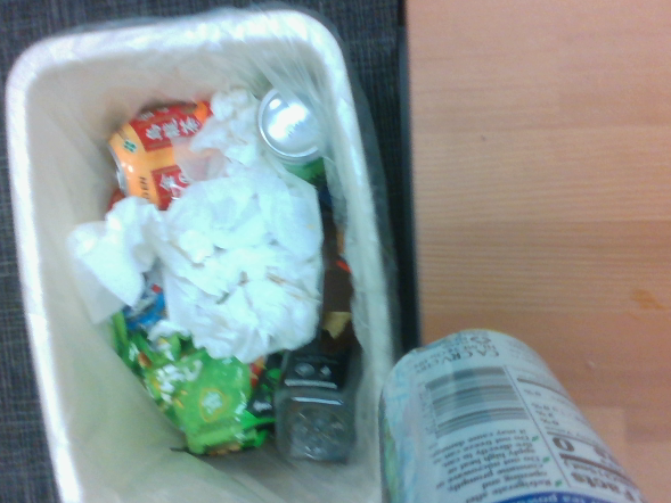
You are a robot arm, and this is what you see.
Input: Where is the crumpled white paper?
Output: The crumpled white paper is in the bin, on top of other trash.
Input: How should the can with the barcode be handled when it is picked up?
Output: Grip it firmly around its sides, but not so hard that it dents.
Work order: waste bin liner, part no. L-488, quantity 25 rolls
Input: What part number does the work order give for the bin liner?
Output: L-488
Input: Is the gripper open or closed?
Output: Can't tell; no fingers are visible
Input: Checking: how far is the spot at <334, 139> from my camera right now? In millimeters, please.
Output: 421
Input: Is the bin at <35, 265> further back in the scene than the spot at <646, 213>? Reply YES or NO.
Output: YES
